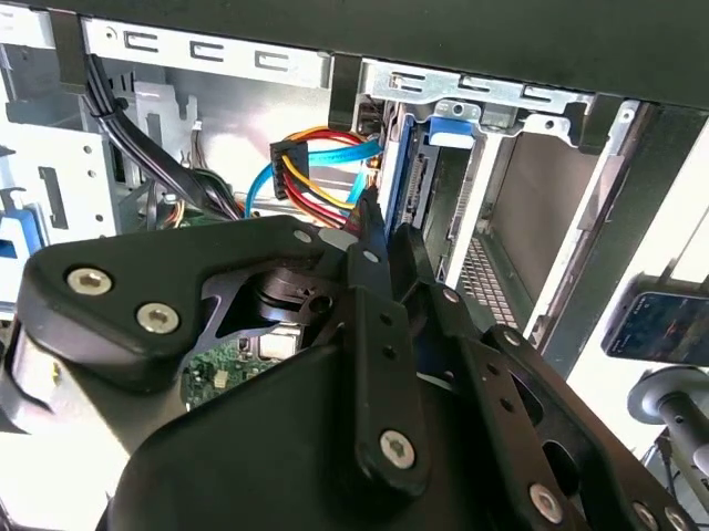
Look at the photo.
Which of these two is further from the camera: the surface at <625, 377>, the surface at <670, 112>?
The more distant is the surface at <625, 377>.
What distance separates the surface at <113, 133> from the camera?
The camera is 199 mm from the surface at <113, 133>.
How far is the surface at <291, 181> from where the picture was taken?
The surface at <291, 181> sits about 178 mm away.
